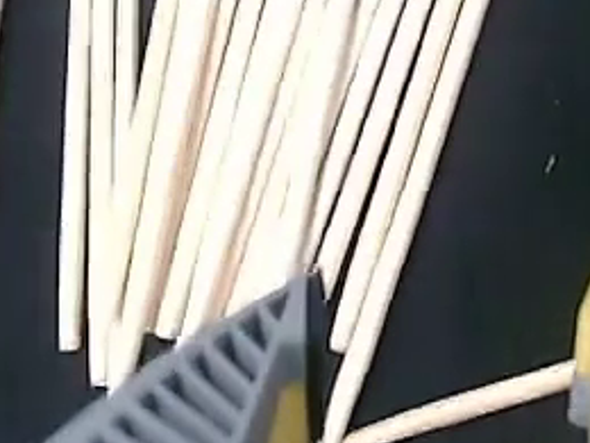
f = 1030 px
camera to point (316, 144) distance pls
Use mm. Tell me briefly. Maybe 244 mm.
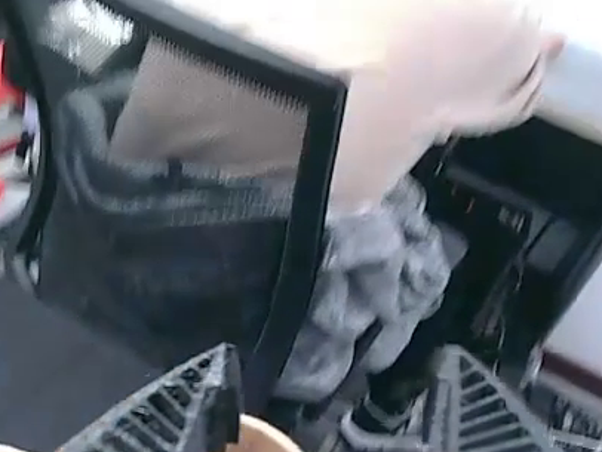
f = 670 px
camera to point (2, 260) distance pls
Use mm. Tell me briefly. Maybe 991 mm.
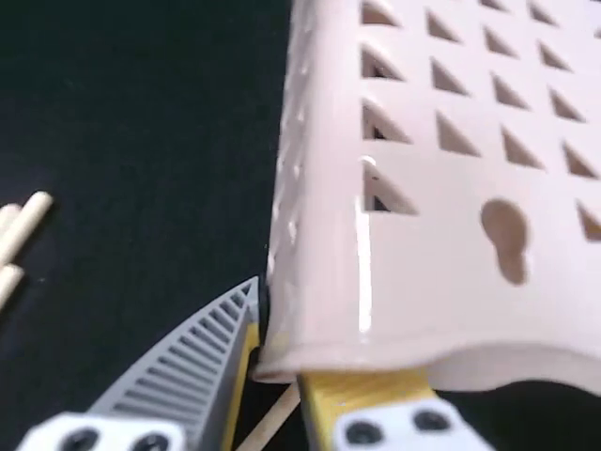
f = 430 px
camera to point (159, 189) distance pls
Use mm. Tell me briefly. Maybe 153 mm.
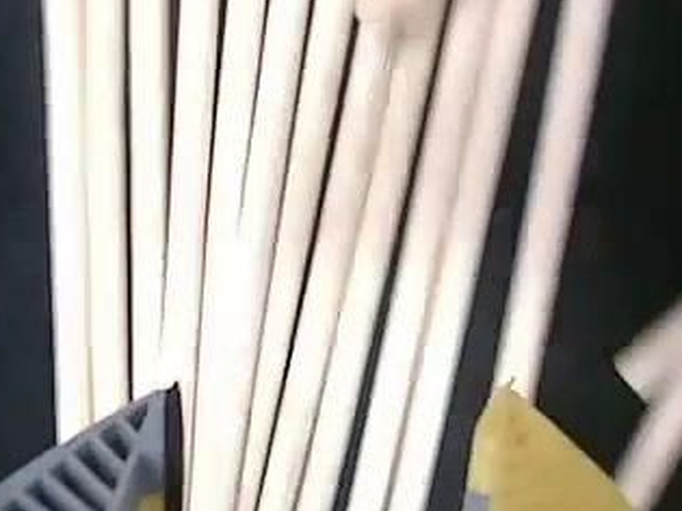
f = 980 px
camera to the chopsticks at (273, 302) distance pls
Use mm. Tell me briefly. Maybe 151 mm.
